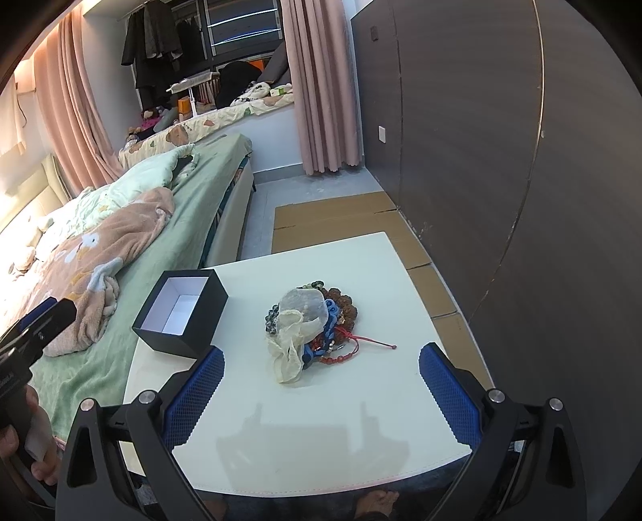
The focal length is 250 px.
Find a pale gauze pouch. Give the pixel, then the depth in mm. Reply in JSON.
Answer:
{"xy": [297, 333], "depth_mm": 262}

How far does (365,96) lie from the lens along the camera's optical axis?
50.24 inches

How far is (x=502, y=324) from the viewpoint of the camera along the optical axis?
0.54 meters

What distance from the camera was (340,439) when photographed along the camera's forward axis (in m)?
0.21

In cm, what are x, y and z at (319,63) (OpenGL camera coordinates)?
(-1.3, 128.7, -108.8)

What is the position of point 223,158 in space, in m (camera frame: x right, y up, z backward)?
(-0.460, 0.548, -1.008)

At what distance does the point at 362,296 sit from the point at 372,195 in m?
1.24

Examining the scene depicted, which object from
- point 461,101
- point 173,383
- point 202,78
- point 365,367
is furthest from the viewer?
point 202,78

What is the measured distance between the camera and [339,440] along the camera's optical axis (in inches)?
8.08

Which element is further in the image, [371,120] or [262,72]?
[262,72]

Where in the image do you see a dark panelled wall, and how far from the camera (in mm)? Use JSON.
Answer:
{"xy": [502, 160], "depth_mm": 434}

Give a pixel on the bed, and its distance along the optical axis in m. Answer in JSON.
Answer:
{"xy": [169, 241], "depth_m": 0.543}

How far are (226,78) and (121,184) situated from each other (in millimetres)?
1339

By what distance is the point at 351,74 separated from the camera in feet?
3.95

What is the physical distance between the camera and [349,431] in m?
0.21

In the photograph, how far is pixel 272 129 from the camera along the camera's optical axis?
1.51m

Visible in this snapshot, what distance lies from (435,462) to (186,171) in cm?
115.2

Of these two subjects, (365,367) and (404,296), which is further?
(404,296)

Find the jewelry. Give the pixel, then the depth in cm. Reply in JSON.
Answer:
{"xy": [321, 325], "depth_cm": 26.7}

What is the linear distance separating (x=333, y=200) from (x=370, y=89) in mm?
753

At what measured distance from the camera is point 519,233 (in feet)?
1.45
